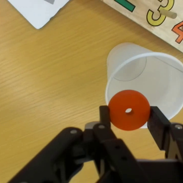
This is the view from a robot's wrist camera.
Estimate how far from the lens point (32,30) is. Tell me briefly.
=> Depth: 25.8 centimeters.
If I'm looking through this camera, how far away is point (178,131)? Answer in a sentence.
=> That's 12.0 centimeters.
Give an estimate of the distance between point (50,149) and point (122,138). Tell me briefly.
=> Around 25.9 centimeters, point to point.
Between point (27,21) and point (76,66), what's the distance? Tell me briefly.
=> Roughly 9.1 centimeters in a straight line.
